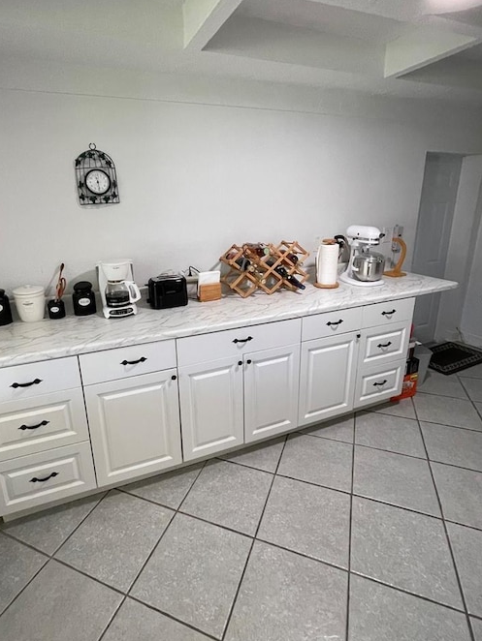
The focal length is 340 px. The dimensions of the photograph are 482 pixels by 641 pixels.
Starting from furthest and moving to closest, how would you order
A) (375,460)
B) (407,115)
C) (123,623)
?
(407,115) → (375,460) → (123,623)

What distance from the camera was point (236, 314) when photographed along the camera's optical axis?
6.40 feet

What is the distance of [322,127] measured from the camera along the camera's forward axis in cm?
250

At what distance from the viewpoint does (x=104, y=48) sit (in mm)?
1586

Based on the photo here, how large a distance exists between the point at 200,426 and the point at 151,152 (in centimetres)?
168

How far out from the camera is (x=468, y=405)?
9.11 feet

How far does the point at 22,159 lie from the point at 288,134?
173cm

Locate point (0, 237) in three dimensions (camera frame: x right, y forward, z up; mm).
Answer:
(-1349, 1807, 468)

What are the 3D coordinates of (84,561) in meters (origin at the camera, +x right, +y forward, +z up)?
(-0.71, 1.57, -1.08)

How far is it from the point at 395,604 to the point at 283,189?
236 cm

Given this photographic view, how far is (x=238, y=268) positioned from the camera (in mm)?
2256

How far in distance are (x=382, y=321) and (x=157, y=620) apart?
78.7 inches

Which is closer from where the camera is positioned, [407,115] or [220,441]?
[220,441]

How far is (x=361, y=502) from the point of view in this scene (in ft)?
6.29

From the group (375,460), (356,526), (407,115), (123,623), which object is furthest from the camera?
(407,115)

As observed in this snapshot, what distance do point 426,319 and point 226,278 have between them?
2.55 m

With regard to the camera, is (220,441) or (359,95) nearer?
(220,441)

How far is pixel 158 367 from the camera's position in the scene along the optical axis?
68.9 inches

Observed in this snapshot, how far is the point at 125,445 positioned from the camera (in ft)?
5.94

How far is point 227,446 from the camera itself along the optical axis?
2.11m

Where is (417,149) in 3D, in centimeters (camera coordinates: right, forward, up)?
(149, 292, 147)

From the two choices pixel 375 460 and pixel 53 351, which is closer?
pixel 53 351

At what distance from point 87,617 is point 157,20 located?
264 centimetres
